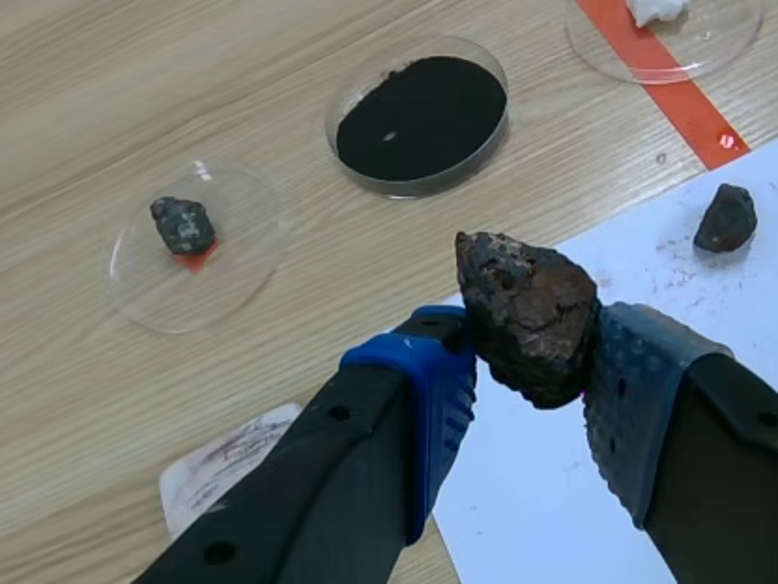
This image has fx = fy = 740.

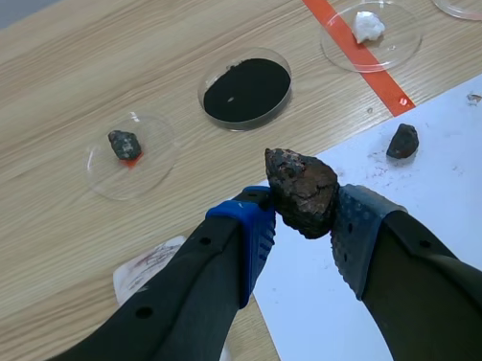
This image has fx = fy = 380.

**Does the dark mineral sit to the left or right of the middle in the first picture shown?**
left

